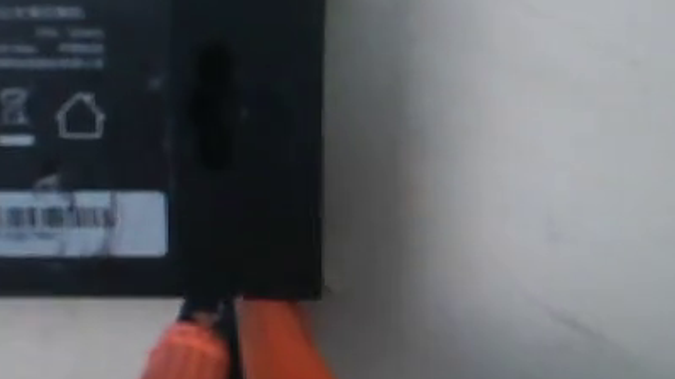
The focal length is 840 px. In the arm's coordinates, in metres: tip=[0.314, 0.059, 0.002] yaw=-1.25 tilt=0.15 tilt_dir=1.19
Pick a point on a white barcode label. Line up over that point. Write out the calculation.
White barcode label: pixel (19, 226)
Where the gripper would land: (248, 296)
Error right in the picture ≈ -0.030 m
Error up in the picture ≈ 0.018 m
Picture right, in the arm's axes = (cos(yaw), sin(yaw)) = (cos(-1.25), sin(-1.25)) = (0.315, -0.949)
Picture up, in the arm's axes = (-sin(yaw), cos(yaw)) = (0.949, 0.315)
Move = error right × picture right + error up × picture up = -0.030 × (0.315, -0.949) + 0.018 × (0.949, 0.315) = (0.008, 0.034) m
New position = tip + move = (0.314, 0.059) + (0.008, 0.034) = (0.322, 0.093) m
Length of the move = √(0.008² + 0.034²) = 0.035 m
Lined up before the move (within 0.02 m)? 0.035 ≥ 0.02, so no
